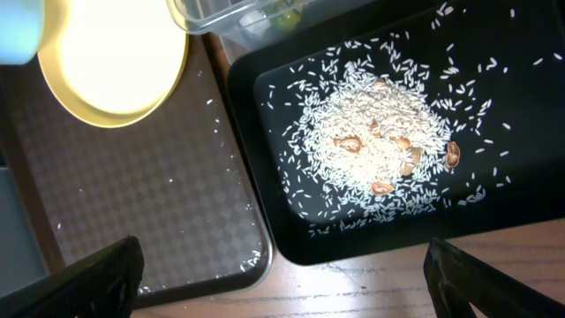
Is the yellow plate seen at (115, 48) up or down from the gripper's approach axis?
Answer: up
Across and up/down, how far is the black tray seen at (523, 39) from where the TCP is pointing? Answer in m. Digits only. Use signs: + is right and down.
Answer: 0.186, -0.063
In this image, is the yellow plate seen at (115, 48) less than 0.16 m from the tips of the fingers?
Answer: No
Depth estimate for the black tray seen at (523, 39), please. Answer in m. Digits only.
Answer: 0.218
